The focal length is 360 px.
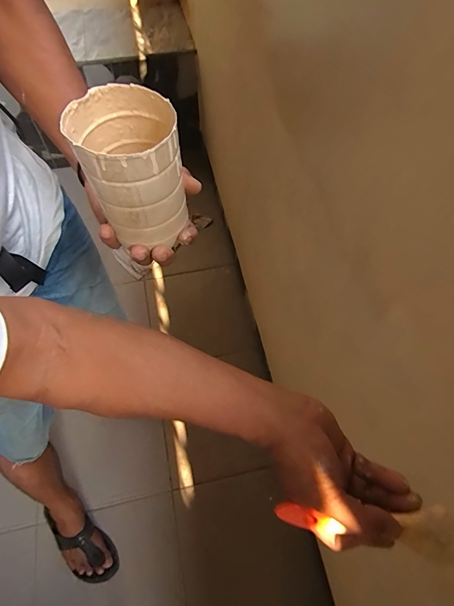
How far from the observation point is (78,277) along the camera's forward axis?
656mm

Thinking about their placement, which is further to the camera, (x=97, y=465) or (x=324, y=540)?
(x=97, y=465)

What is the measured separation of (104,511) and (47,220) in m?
0.888

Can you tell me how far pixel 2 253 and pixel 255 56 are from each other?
0.653 metres

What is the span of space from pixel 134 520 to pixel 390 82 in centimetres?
118.2

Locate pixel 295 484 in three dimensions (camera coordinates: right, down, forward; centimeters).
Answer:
(6.0, 15.9, 31.1)

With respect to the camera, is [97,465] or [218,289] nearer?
[97,465]

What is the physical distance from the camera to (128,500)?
1.059 m

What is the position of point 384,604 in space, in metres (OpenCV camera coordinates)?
(0.278, 0.532, 0.628)

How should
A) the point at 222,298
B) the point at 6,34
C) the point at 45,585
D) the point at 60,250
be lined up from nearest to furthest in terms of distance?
the point at 6,34 < the point at 60,250 < the point at 45,585 < the point at 222,298

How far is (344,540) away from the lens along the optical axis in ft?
1.035

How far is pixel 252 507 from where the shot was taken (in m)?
1.047

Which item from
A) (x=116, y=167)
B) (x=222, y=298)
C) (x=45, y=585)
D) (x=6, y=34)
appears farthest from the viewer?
(x=222, y=298)

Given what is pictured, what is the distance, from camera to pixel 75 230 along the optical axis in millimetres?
595

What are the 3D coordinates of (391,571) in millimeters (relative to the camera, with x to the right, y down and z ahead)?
(298, 486, 643)

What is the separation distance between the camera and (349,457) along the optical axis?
0.345m

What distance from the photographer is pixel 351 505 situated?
0.298m

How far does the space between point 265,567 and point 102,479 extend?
0.526 m

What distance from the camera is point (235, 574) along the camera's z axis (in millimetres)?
955

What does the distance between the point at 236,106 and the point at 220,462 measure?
1.047 m

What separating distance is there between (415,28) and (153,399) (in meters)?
0.472

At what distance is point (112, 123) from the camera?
323mm

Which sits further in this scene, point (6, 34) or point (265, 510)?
point (265, 510)
